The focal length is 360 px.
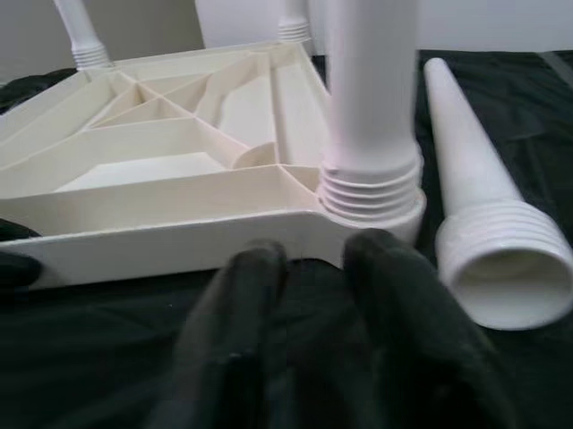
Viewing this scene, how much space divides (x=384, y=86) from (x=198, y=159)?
0.531 feet

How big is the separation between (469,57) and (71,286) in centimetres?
44.1

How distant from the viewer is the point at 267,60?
0.38 meters

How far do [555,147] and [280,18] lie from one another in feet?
1.24

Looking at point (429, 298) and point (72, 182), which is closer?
point (429, 298)

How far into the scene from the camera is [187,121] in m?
0.25

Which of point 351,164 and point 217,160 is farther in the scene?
point 217,160

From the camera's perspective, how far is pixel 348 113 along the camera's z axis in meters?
0.12

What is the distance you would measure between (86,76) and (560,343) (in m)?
0.43

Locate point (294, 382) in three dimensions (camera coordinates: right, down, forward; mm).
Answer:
(2, 53, 111)

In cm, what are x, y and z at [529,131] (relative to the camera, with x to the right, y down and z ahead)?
(16.4, -5.4, 24.3)

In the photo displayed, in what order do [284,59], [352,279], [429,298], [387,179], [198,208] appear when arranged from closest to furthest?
[429,298] < [352,279] < [387,179] < [198,208] < [284,59]

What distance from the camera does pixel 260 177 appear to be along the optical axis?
0.17 m

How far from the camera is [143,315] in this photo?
5.50 inches

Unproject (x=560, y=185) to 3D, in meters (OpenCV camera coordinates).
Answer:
(0.143, -0.013, 0.188)

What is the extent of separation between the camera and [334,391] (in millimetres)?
107

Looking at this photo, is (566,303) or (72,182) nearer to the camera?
(566,303)

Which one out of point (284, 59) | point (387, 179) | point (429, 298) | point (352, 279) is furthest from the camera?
point (284, 59)

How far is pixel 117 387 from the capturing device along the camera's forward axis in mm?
118

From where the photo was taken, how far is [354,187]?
12.9 cm

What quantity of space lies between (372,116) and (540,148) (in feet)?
0.55

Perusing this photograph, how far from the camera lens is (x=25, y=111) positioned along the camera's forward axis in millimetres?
264

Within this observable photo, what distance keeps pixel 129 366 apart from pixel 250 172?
9.3cm
